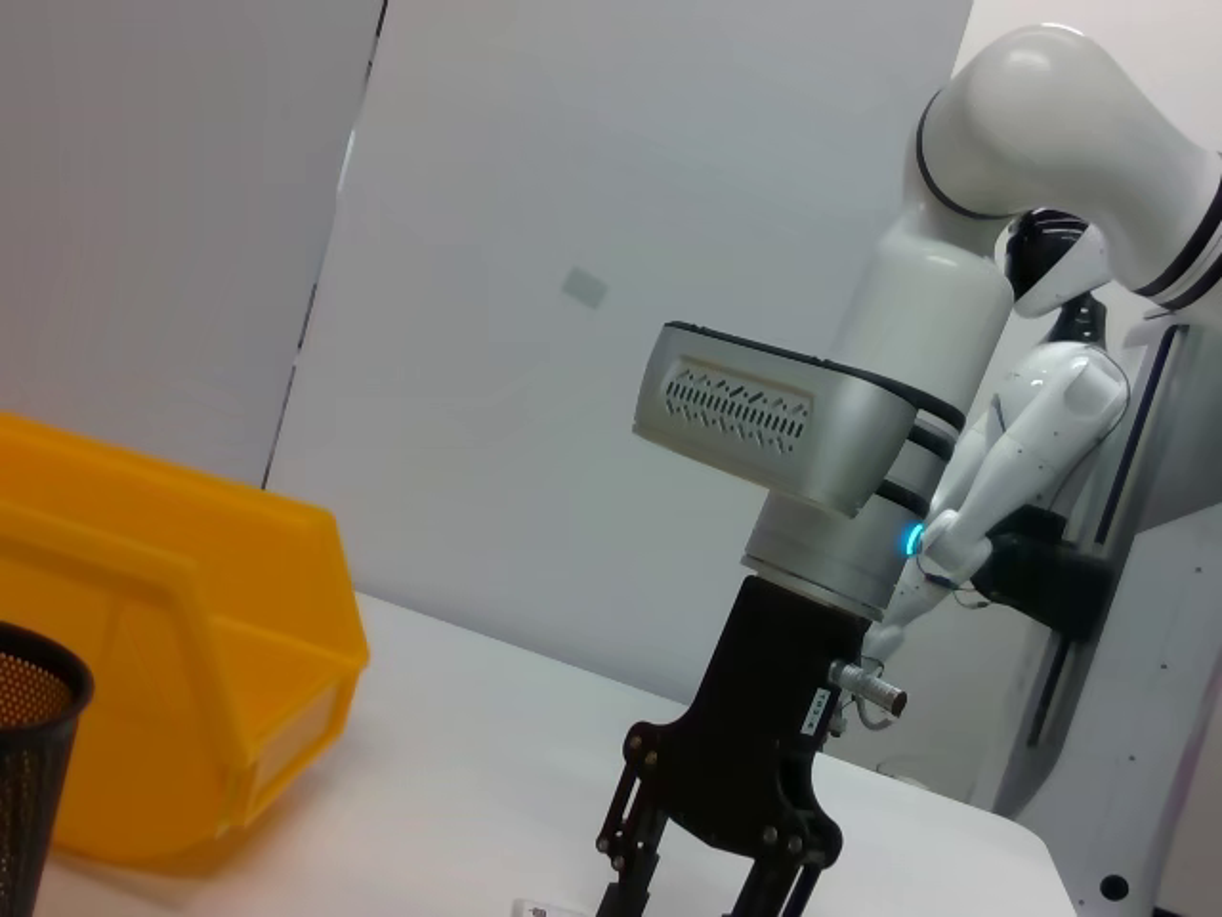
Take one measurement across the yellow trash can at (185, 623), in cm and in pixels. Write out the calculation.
True span ≈ 18.2 cm
Endpoints: (185, 469), (185, 874)
Span in pixels = 874 - 469 = 405 px
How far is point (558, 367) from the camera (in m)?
0.847
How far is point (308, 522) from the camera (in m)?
0.538
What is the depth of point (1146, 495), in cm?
188.5
